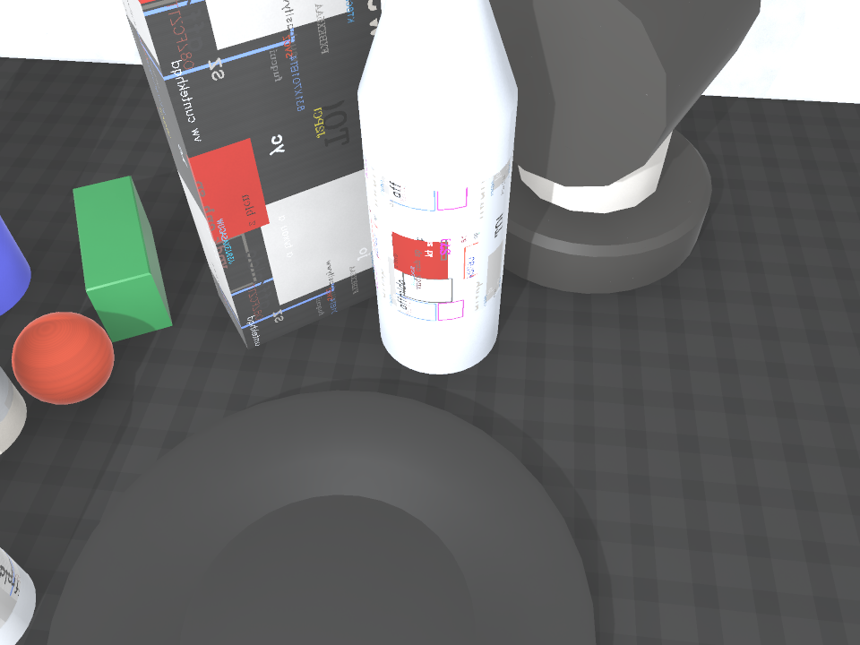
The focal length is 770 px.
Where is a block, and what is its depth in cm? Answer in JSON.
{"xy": [120, 259], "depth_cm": 37.3}
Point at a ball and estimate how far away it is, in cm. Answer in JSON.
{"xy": [63, 357], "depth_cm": 33.8}
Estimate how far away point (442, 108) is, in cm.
26.4
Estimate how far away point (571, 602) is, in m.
0.284
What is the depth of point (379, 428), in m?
0.337
